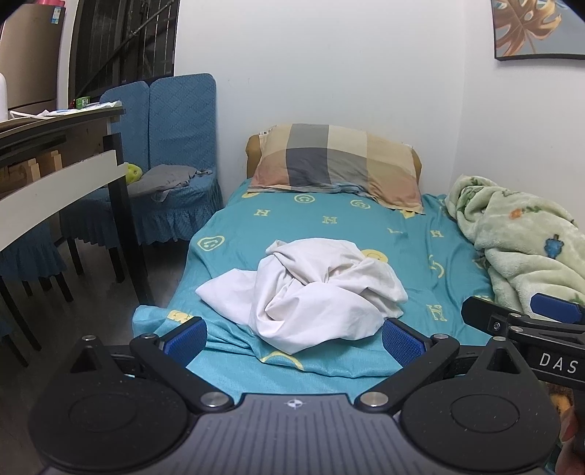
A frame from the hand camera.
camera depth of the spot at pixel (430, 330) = 41.9 cm
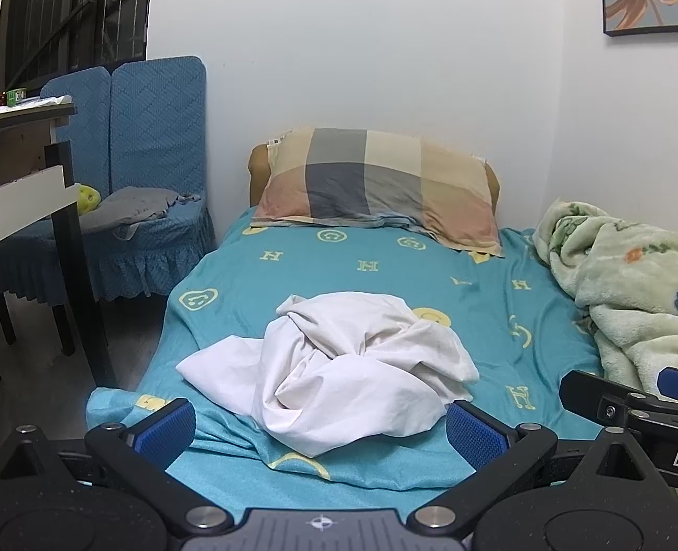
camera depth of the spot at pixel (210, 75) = 119.0 cm
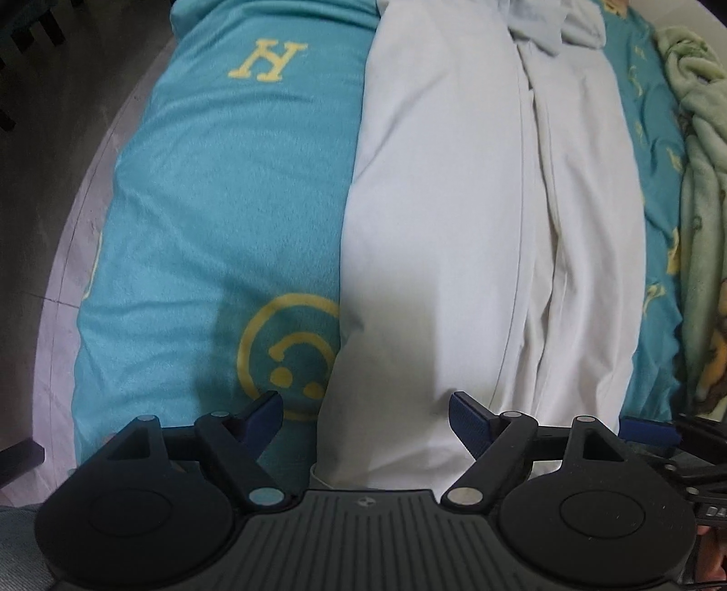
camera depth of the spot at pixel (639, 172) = 27.2 cm
